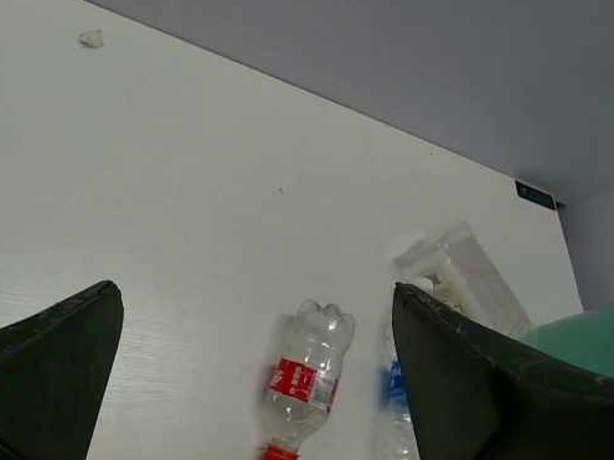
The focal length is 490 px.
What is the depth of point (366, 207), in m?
0.636
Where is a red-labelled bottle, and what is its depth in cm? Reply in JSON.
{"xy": [304, 382], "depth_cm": 44.0}
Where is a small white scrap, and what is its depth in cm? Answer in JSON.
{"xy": [89, 39], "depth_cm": 51.8}
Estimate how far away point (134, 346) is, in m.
0.427
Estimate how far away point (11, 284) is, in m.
0.397
